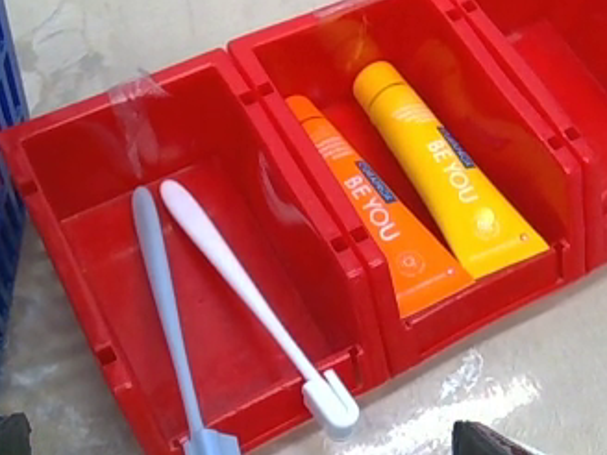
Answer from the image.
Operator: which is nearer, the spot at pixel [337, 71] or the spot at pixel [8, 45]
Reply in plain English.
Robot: Looking at the spot at pixel [337, 71] and the spot at pixel [8, 45], the camera sits closer to the spot at pixel [8, 45].
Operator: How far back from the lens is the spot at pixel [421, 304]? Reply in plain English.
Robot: Along the camera's viewing axis, the spot at pixel [421, 304] is 34.6 cm out.
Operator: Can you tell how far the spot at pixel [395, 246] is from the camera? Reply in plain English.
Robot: The image puts the spot at pixel [395, 246] at a depth of 36.2 cm.
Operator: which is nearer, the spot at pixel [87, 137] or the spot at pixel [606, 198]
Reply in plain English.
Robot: Of the spot at pixel [87, 137] and the spot at pixel [606, 198], the one in front from the camera's view is the spot at pixel [87, 137].
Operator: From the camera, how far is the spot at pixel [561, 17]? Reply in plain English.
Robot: Measured from the camera, the spot at pixel [561, 17] is 48.0 cm away.
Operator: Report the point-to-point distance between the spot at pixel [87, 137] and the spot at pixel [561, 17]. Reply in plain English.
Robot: The straight-line distance between the spot at pixel [87, 137] and the spot at pixel [561, 17] is 30.8 cm.
